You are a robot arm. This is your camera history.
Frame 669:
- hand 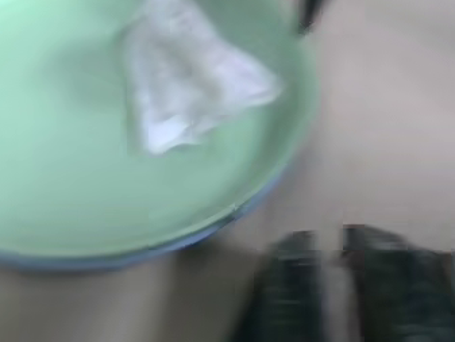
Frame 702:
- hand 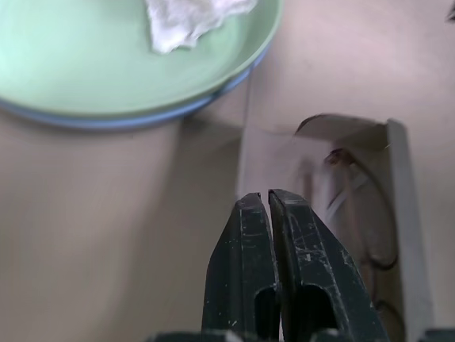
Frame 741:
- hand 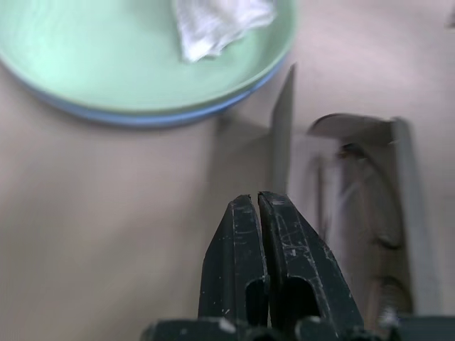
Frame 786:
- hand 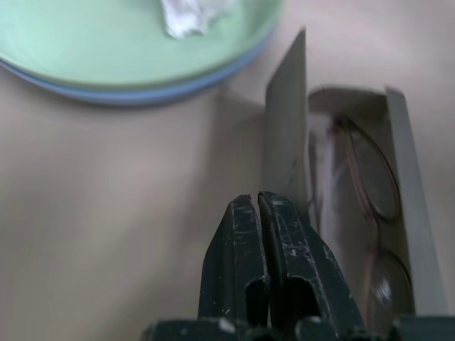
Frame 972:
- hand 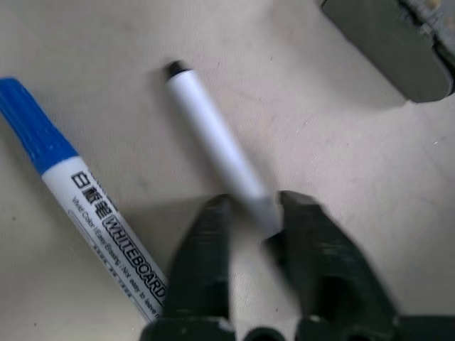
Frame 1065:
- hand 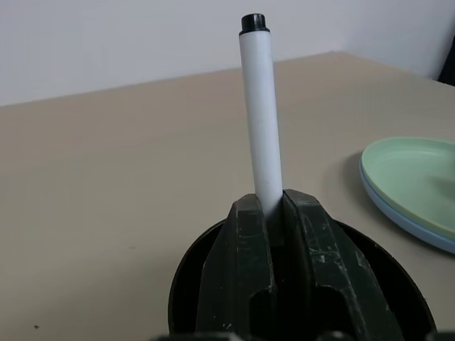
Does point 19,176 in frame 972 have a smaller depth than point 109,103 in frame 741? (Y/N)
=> Y.
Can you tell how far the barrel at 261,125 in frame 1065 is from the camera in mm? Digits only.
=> 95
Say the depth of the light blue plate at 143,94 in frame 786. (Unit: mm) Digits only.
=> 128
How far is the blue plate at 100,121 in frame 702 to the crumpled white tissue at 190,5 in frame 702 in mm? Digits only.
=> 80
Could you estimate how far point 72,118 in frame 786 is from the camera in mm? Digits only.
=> 143
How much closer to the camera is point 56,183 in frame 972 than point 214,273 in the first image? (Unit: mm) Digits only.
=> 107
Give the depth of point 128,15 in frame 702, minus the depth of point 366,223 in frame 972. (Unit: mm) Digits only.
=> 60
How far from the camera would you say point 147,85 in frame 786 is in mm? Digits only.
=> 123
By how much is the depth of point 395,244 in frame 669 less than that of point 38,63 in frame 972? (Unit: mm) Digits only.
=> 21
